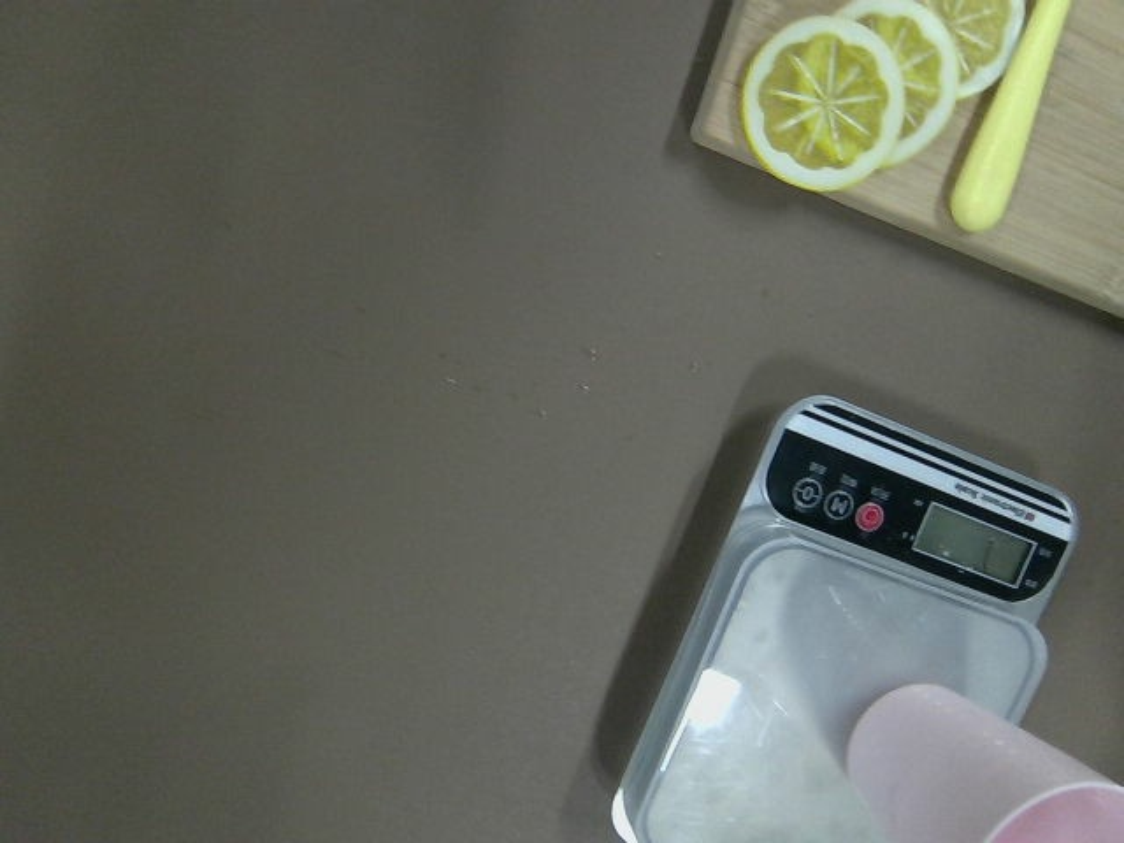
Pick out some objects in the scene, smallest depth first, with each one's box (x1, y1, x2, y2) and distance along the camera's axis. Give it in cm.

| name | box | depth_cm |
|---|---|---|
| pink cup | [847, 685, 1124, 843] | 28.1 |
| lemon slice | [741, 16, 904, 191] | 28.8 |
| lemon slice | [838, 0, 959, 167] | 28.9 |
| yellow handled knife | [950, 0, 1071, 232] | 30.4 |
| wooden cutting board | [692, 0, 1124, 316] | 32.1 |
| digital kitchen scale | [613, 397, 1077, 843] | 32.2 |

